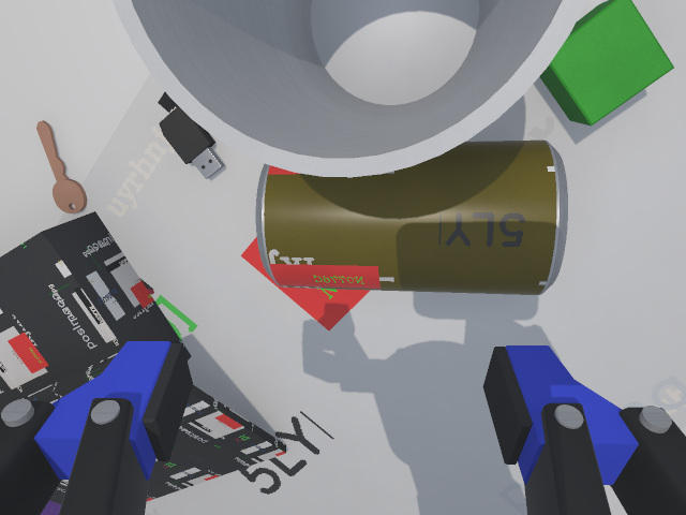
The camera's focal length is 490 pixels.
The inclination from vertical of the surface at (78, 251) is 0°.
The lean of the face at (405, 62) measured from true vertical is 90°.
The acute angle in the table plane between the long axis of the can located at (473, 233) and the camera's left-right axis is 2°.
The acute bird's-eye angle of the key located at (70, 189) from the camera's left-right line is 69°.
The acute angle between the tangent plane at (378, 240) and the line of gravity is 89°.
